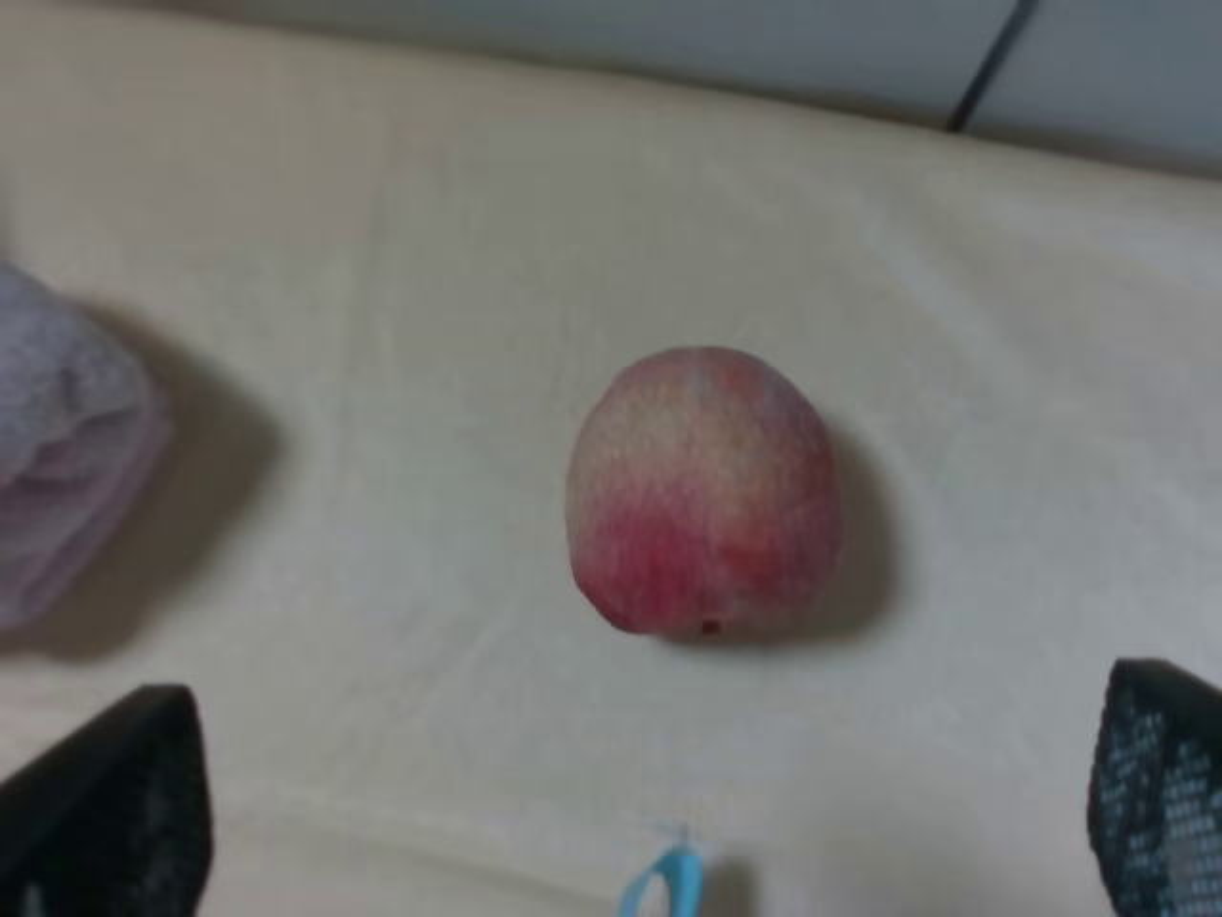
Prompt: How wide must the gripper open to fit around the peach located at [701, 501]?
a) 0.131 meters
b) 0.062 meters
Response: b

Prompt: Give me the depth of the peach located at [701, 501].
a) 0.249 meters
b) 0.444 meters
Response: a

